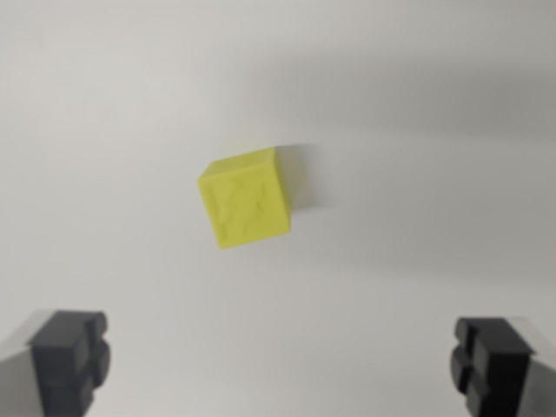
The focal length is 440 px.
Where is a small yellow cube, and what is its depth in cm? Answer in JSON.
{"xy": [241, 187], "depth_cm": 30.0}
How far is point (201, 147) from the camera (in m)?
0.350
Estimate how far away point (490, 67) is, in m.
0.323
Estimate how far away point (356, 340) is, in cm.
39.6
